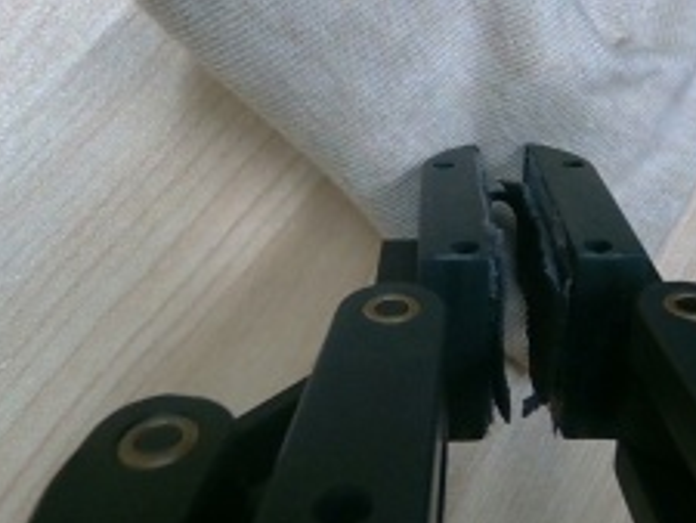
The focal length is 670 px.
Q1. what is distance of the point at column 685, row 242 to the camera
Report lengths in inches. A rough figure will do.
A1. 5 in

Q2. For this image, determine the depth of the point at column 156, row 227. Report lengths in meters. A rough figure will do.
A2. 0.11 m

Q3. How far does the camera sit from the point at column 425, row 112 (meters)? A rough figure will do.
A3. 0.10 m

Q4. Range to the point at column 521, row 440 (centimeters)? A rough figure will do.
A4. 11 cm

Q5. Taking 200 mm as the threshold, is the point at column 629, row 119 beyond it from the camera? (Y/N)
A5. N

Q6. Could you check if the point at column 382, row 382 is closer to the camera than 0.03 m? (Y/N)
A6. N

